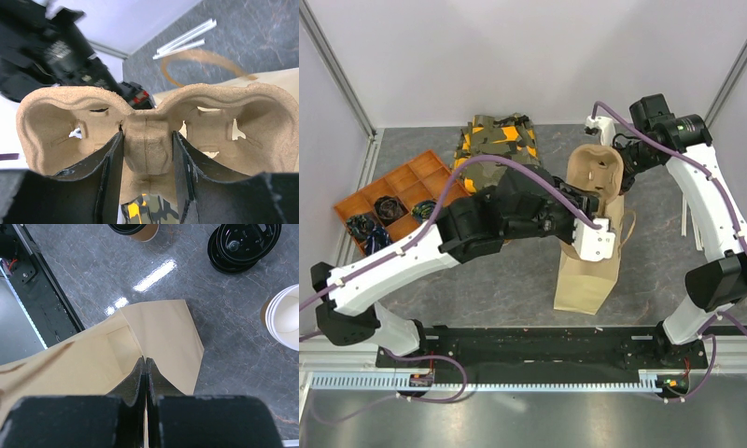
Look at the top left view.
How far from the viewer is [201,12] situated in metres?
0.593

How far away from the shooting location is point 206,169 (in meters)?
0.075

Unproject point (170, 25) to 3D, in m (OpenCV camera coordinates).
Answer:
(0.079, -0.319, 0.693)

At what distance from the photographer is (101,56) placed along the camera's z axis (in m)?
0.862

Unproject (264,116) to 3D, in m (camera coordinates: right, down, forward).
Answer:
(0.091, 0.003, 0.146)

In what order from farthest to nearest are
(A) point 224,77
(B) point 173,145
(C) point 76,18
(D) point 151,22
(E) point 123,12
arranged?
(D) point 151,22 → (E) point 123,12 → (A) point 224,77 → (C) point 76,18 → (B) point 173,145

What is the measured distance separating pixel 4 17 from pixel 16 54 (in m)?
0.035

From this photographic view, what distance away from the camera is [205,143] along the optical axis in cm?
17.9

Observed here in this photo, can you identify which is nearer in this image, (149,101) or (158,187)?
(158,187)

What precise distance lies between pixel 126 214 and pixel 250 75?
629 millimetres

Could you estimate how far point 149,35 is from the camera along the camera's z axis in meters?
0.785

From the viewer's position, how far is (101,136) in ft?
0.612

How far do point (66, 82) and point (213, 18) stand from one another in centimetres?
50.7

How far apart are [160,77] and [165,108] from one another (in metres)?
0.587

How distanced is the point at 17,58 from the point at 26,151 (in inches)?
3.55

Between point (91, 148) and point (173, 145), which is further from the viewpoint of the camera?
point (91, 148)

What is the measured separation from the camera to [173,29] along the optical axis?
68.2 centimetres

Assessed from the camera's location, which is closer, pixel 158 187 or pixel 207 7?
pixel 158 187

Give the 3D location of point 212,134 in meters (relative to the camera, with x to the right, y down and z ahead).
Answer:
(0.059, 0.021, 0.177)

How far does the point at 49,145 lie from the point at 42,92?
53 mm

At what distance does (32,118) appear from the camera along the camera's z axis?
150mm

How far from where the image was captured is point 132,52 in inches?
34.76

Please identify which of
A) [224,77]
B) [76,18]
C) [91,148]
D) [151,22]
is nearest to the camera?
[91,148]
